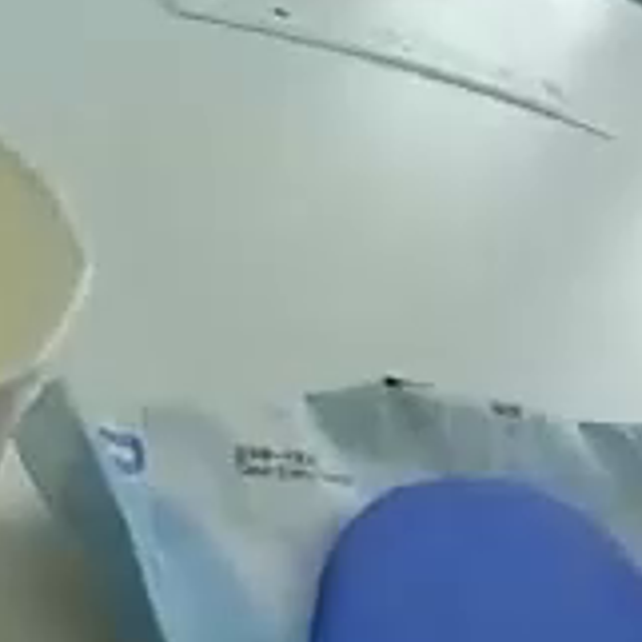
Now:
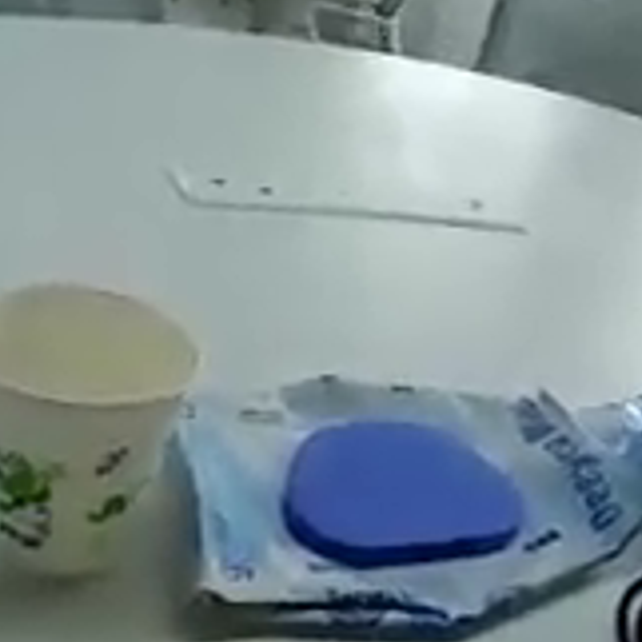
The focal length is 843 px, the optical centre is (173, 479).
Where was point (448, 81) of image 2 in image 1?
out of view
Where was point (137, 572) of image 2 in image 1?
out of view
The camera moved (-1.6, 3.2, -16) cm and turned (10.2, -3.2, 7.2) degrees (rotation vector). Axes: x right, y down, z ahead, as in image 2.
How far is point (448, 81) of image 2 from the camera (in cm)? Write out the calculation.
In image 1: out of view, so can't triangulate
Depth by eye ≈ 104.2 cm
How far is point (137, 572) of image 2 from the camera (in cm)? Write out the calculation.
In image 1: out of view, so can't triangulate
Depth by eye ≈ 29.5 cm
